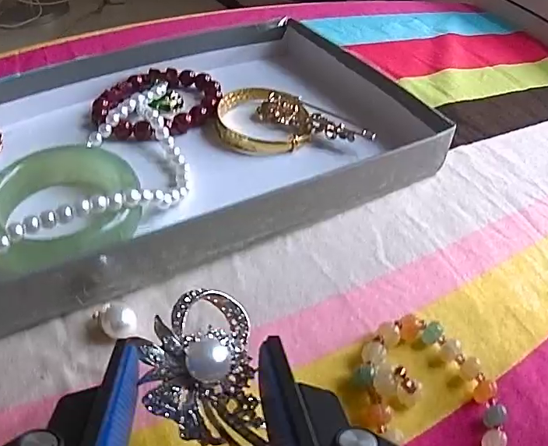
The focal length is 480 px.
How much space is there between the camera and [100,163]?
0.728 ft

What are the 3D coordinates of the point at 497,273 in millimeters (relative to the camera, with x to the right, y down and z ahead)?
(112, 24, 221)

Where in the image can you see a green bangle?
(5, 193)

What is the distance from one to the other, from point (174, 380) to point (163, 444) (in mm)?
48

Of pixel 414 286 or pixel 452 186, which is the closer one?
pixel 414 286

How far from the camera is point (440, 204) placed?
0.831 feet

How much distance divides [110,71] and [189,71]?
2.11 inches

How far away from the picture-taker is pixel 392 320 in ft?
0.642

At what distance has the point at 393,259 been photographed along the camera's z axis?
0.221 meters

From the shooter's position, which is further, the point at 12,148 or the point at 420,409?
the point at 12,148

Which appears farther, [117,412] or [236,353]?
[236,353]

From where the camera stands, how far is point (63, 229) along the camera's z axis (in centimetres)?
18.3

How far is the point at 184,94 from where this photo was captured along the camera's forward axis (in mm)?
308

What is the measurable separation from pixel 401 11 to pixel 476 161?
286 millimetres

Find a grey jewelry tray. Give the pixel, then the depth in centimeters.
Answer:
(170, 245), 18.5 centimeters

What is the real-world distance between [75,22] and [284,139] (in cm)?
69.4

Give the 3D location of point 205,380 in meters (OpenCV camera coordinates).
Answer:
(-0.016, 0.040, 0.116)

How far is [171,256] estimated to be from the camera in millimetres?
191

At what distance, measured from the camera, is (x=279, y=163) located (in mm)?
262

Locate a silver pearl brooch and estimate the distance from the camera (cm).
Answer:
(209, 374), 11.6 cm

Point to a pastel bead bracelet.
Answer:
[427,386]
